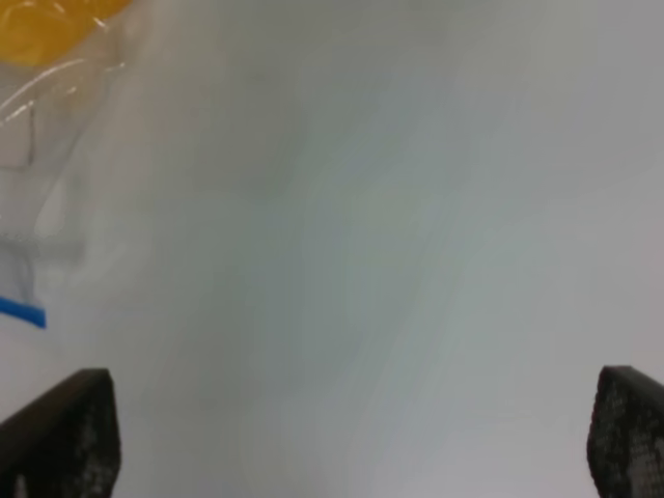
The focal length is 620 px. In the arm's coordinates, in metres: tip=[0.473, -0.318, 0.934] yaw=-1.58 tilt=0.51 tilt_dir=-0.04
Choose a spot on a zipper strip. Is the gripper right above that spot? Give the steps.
Zipper strip: pixel (21, 309)
Going straight down, the gripper lands at: (332, 356)
Error right in the image ≈ -0.159 m
Error up in the image ≈ 0.026 m
Image right, in the arm's axes = (cos(yaw), sin(yaw)) = (cos(-1.58), sin(-1.58)) = (-0.009, -1.000)
Image up, in the arm's axes = (-sin(yaw), cos(yaw)) = (1.000, -0.009)
Move = error right × image right + error up × image up = -0.159 × (-0.009, -1.000) + 0.026 × (1.000, -0.009) = (0.027, 0.159) m
Goal = tip + move = (0.473, -0.318) + (0.027, 0.159) = (0.500, -0.159) m
Length of the move = √(0.027² + 0.159²) = 0.161 m
Lined up (within 0.02 m)? 0.161 ≥ 0.02, so no
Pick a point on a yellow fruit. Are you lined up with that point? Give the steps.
Yellow fruit: pixel (52, 23)
Going straight down, the gripper lands at: (332, 356)
Error right in the image ≈ -0.143 m
Error up in the image ≈ 0.170 m
Image right, in the arm's axes = (cos(yaw), sin(yaw)) = (cos(-1.58), sin(-1.58)) = (-0.009, -1.000)
Image up, in the arm's axes = (-sin(yaw), cos(yaw)) = (1.000, -0.009)
Move = error right × image right + error up × image up = -0.143 × (-0.009, -1.000) + 0.170 × (1.000, -0.009) = (0.171, 0.141) m
Goal = tip + move = (0.473, -0.318) + (0.171, 0.141) = (0.644, -0.177) m
Length of the move = √(0.171² + 0.141²) = 0.222 m
Lined up (within 0.02 m)? 0.222 ≥ 0.02, so no
